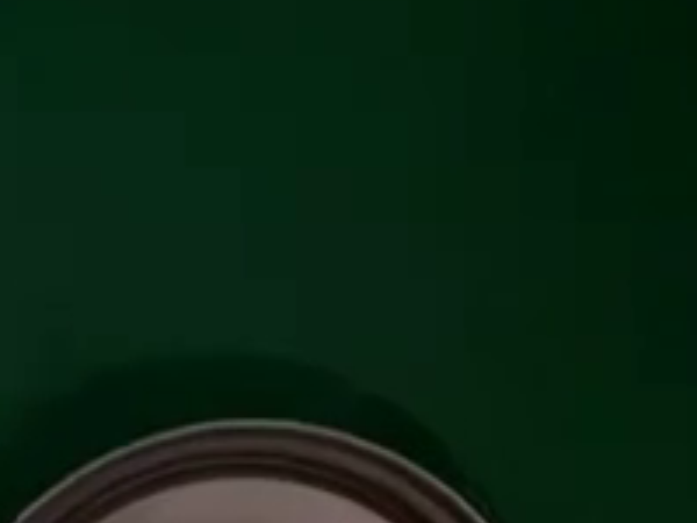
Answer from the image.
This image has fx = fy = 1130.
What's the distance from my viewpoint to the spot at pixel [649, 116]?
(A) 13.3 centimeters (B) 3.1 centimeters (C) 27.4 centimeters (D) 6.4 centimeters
C
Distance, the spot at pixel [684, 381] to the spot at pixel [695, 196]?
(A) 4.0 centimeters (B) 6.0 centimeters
A
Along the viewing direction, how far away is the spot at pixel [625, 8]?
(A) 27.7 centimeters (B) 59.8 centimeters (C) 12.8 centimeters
A
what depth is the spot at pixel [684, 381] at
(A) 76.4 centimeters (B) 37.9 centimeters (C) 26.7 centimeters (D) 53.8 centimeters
C
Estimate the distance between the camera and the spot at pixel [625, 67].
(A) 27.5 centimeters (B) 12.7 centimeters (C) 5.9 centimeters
A
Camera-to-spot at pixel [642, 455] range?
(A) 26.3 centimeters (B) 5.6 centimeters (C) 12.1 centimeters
A
